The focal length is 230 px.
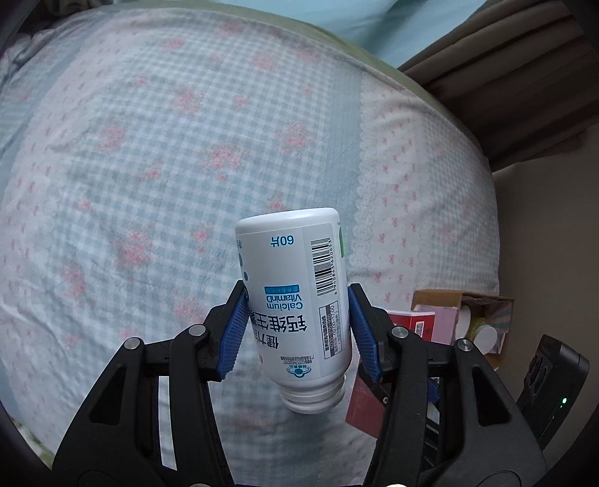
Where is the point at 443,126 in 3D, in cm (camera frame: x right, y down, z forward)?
(37.8, -27.4, 47.9)

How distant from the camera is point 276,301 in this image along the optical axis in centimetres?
8.9

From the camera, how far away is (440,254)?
0.394m

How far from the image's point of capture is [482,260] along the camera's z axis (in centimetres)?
46.5

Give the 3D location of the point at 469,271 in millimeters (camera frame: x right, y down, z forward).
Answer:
(402, 99, 432)

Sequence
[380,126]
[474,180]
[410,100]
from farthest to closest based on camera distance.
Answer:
[474,180] → [410,100] → [380,126]

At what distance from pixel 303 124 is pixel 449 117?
0.499 m

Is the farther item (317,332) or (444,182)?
(444,182)

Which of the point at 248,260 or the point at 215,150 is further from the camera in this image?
the point at 215,150

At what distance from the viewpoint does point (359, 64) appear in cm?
38.8

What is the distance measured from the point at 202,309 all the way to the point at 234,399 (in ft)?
0.425

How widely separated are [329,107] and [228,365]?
38.7cm

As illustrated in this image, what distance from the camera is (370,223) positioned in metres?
0.344

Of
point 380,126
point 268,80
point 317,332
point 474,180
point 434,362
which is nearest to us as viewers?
point 434,362

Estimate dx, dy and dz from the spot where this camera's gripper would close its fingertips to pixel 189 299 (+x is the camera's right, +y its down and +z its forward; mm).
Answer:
(-127, 45, 104)

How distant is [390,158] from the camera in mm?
383

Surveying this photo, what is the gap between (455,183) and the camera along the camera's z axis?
45.9 cm

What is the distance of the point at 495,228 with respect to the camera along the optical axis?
52.3cm

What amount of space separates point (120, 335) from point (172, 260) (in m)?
0.121

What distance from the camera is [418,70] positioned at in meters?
0.497

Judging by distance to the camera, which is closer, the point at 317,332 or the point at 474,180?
the point at 317,332

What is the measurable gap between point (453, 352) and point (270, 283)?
3.02 inches

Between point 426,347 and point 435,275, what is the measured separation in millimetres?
389

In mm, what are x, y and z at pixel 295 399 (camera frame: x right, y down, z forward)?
(-2, 89, 98)

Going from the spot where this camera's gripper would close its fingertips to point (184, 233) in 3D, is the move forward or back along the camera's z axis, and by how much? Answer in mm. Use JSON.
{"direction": "forward", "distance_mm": 114}

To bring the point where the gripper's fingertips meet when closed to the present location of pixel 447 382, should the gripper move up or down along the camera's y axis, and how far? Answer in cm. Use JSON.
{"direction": "down", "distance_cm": 1.9}

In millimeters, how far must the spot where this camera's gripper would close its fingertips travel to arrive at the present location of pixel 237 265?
154
